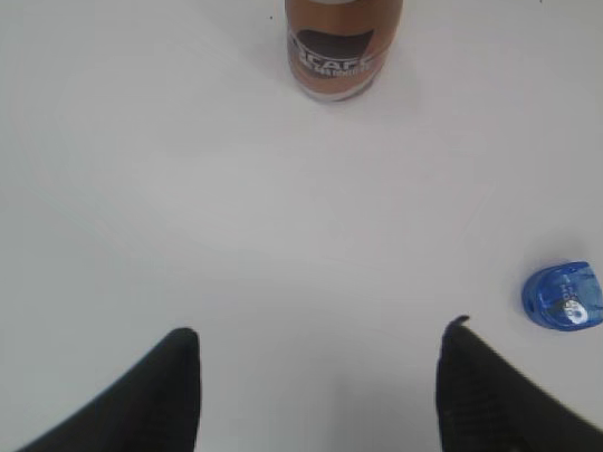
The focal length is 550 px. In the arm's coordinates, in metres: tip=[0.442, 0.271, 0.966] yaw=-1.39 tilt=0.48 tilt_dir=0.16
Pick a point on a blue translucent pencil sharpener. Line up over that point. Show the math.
Blue translucent pencil sharpener: at (563, 295)
Spot straight below the gripper: (311, 312)
Gap right in the picture ≈ 0.138 m
Gap up in the picture ≈ 0.012 m
Picture right, in the arm's axes = (cos(yaw), sin(yaw)) = (cos(-1.39), sin(-1.39)) = (0.180, -0.984)
Picture up, in the arm's axes = (-sin(yaw), cos(yaw)) = (0.984, 0.180)
Move = gap right × picture right + gap up × picture up = 0.138 × (0.180, -0.984) + 0.012 × (0.984, 0.180) = (0.037, -0.134) m
New position = tip + move = (0.442, 0.271) + (0.037, -0.134) = (0.479, 0.137) m
Distance to move = √(0.037² + (-0.134)²) = 0.139 m
Lined up to begin with (within 0.02 m)? 0.139 ≥ 0.02, so no
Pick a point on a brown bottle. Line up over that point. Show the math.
Brown bottle: at (343, 13)
Spot straight below the gripper: (311, 312)
Gap right in the picture ≈ 0.012 m
Gap up in the picture ≈ 0.134 m
Picture right, in the arm's axes = (cos(yaw), sin(yaw)) = (cos(-1.39), sin(-1.39)) = (0.180, -0.984)
Picture up, in the arm's axes = (-sin(yaw), cos(yaw)) = (0.984, 0.180)
Move = gap right × picture right + gap up × picture up = 0.012 × (0.180, -0.984) + 0.134 × (0.984, 0.180) = (0.134, 0.012) m
New position = tip + move = (0.442, 0.271) + (0.134, 0.012) = (0.576, 0.283) m
Distance to move = √(0.134² + 0.012²) = 0.135 m
Lined up to begin with (within 0.02 m)? 0.135 ≥ 0.02, so no
